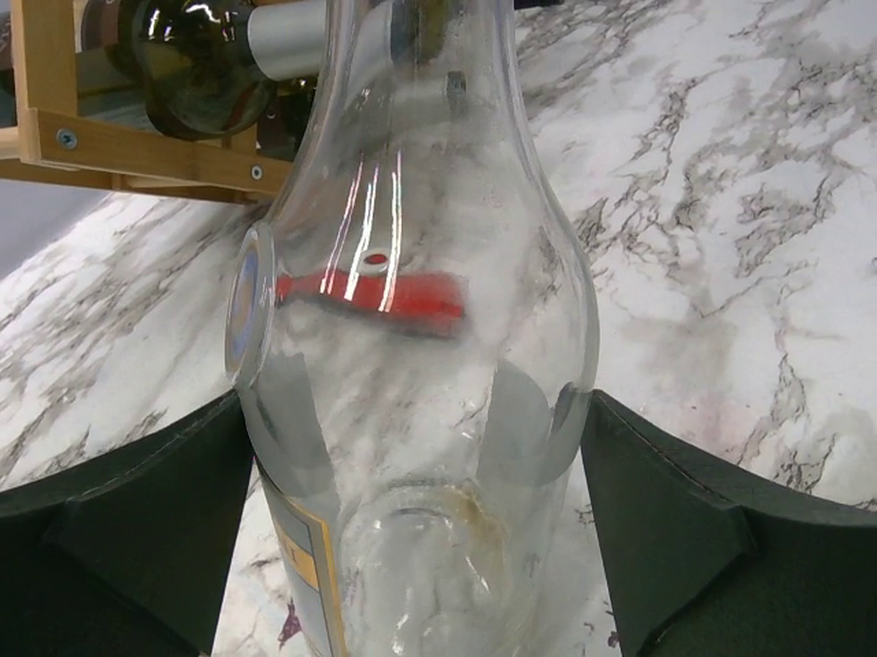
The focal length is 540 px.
Along the gripper's forward direction, how far do the fingertips have left to the wine rack at (56,147)? Measure in cm. 11.7
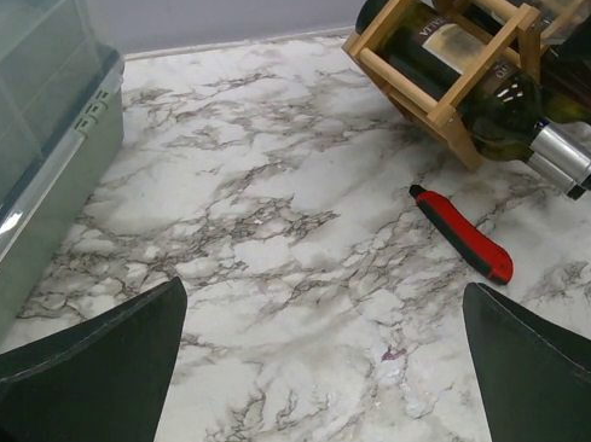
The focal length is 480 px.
Along the gripper's forward direction, how far do the fingertips have left to the wine bottle at (430,50)? Measure in cm. 34.7
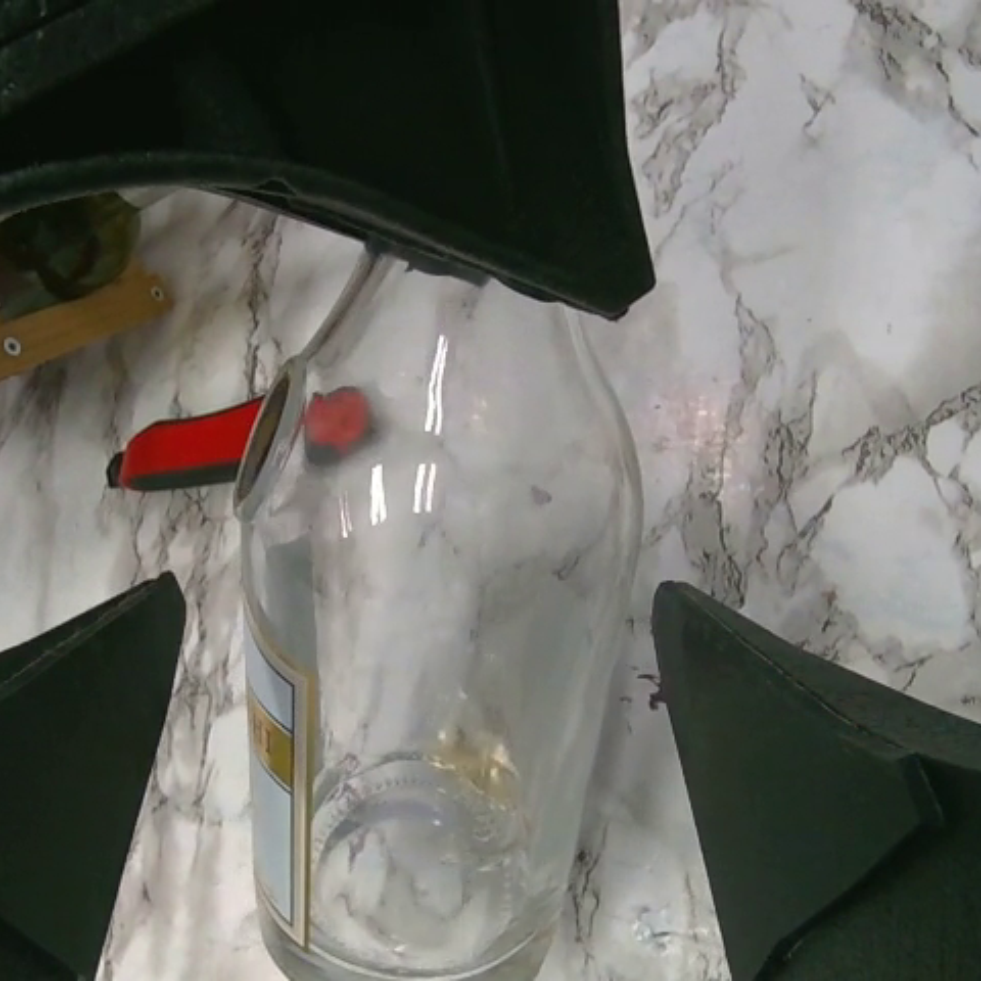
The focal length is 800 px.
Along the gripper's forward direction, how far do the fingertips have left to the dark labelled bottle at (52,254)? Measure in cm. 23.2
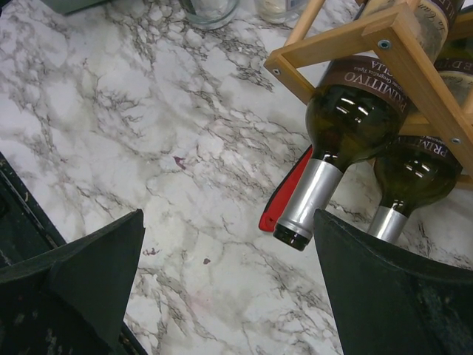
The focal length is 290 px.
Along the gripper's forward direction, how far do the fingertips have left to the wine bottle at (358,106)? Measure in cm. 9.1
